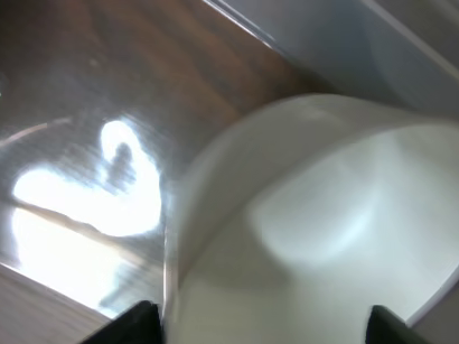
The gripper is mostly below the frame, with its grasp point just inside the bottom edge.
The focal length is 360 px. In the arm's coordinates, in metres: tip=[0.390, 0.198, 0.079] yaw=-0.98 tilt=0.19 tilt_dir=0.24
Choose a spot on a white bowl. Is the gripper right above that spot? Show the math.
White bowl: at (337, 208)
Where the gripper would land: (248, 232)
Offset right in the image ~ 0.042 m
Offset up in the image ~ 0.012 m
Image right, in the arm's axes = (cos(yaw), sin(yaw)) = (cos(-0.98), sin(-0.98)) = (0.557, -0.830)
Image up, in the arm's axes = (-sin(yaw), cos(yaw)) = (0.830, 0.557)
Move = offset right * image right + offset up * image up = 0.042 * (0.557, -0.830) + 0.012 * (0.830, 0.557) = (0.033, -0.028) m
Target = tip + move = (0.390, 0.198) + (0.033, -0.028) = (0.423, 0.170) m
Distance to move = sqrt(0.033**2 + (-0.028)**2) = 0.043 m
Lined up (within 0.02 m)? 0.043 >= 0.02, so no
